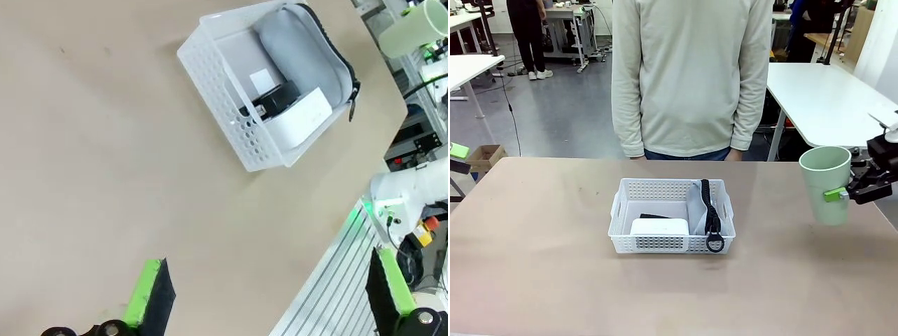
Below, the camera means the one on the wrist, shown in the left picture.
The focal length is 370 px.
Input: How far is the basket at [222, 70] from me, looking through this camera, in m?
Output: 0.429 m, roughly.
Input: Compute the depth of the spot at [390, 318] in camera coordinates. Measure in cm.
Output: The spot at [390, 318] sits about 10.1 cm away.
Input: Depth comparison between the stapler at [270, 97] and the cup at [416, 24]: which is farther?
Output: The cup is the more distant one.
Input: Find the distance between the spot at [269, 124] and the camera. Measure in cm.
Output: About 47.1 cm.
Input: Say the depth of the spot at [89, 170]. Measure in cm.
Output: 35.9 cm or so.
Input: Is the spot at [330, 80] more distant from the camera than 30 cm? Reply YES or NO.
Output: YES
